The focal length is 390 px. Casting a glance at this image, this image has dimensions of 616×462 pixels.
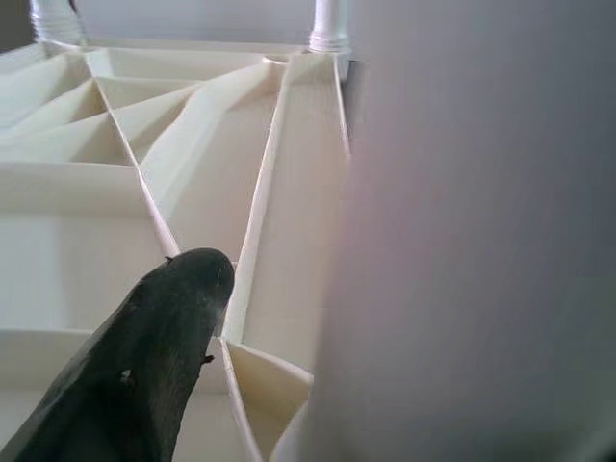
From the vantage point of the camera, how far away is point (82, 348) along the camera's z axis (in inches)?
2.54

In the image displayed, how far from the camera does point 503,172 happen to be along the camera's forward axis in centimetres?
9.2

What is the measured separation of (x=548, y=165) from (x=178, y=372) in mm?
88

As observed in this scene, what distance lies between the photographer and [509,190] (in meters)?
0.091

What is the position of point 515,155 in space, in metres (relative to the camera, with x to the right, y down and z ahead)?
(0.048, -0.016, 0.090)

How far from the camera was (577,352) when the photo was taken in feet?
0.281

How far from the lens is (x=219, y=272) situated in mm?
87

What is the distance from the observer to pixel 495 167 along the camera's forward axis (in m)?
0.094

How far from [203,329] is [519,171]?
0.258ft

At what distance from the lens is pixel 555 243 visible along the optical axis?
0.086 metres

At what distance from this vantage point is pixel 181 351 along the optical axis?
7.1cm

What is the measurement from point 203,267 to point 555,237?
0.077 metres

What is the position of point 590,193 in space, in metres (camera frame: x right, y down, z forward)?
(0.060, -0.006, 0.082)

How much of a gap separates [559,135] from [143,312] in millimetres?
90

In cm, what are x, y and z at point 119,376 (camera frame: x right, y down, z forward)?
(-2.7, 2.2, 5.6)

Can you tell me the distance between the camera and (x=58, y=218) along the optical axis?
18.1cm
